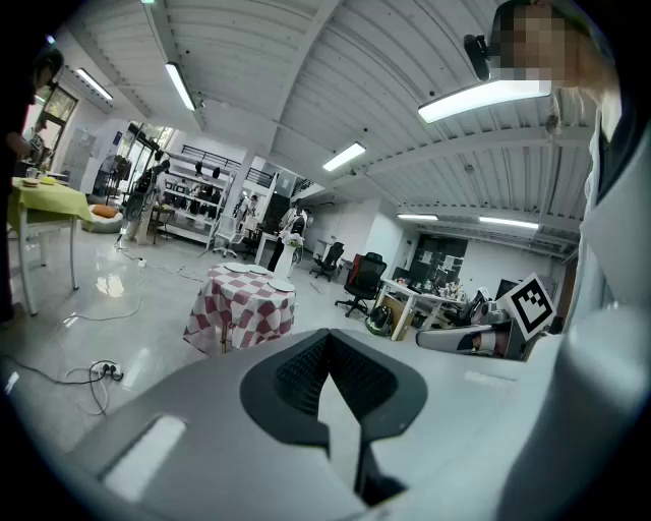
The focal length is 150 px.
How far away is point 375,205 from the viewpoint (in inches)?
172.52

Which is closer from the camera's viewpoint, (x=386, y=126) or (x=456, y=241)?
(x=386, y=126)

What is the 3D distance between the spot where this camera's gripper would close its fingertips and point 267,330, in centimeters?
69.8

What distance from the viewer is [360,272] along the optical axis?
2.772 m

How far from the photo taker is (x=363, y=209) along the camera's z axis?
4.770 m

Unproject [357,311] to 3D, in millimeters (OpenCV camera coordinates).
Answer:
(538, 1003, 2668)

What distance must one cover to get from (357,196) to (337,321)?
13.767 feet

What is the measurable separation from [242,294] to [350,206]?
527.9cm

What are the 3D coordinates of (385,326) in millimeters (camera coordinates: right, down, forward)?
(789, 961, 1945)

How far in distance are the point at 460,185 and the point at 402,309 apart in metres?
2.588

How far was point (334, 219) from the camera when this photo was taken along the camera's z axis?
19.415 ft

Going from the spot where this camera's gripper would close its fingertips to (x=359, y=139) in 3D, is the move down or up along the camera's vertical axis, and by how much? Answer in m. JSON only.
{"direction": "up", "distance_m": 2.087}

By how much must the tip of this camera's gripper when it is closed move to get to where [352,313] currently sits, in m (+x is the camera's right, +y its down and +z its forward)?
(0.411, 0.925, 2.403)

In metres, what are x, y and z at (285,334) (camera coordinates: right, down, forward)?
(-0.229, 0.418, 0.759)

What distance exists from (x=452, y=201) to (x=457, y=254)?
6.811 feet

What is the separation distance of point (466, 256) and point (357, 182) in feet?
13.259

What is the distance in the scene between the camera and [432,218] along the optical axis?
3.237 m

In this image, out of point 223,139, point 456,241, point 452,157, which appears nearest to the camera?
point 452,157

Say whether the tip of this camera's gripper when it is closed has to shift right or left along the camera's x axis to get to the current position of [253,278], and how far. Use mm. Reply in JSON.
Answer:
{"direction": "left", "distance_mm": 427}

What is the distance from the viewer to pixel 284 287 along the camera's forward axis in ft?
2.721

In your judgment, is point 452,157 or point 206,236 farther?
point 206,236

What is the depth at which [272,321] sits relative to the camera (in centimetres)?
65.9

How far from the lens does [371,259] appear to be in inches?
107.60

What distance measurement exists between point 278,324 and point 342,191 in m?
4.836

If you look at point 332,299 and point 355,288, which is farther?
point 332,299

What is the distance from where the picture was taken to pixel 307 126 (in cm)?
227.4

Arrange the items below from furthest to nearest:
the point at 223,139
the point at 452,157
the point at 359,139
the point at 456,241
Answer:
the point at 456,241, the point at 223,139, the point at 359,139, the point at 452,157
